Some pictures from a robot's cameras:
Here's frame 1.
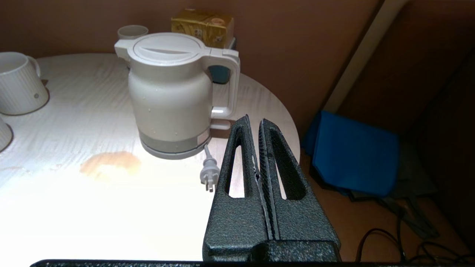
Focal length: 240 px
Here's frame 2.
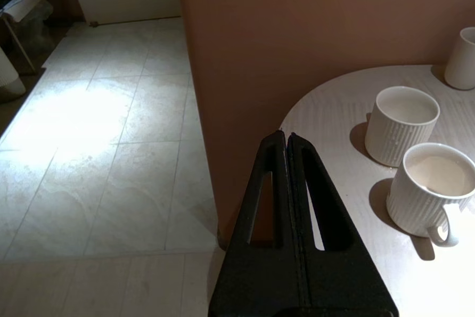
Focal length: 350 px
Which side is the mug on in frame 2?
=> Right
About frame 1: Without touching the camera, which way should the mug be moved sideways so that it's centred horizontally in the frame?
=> Right
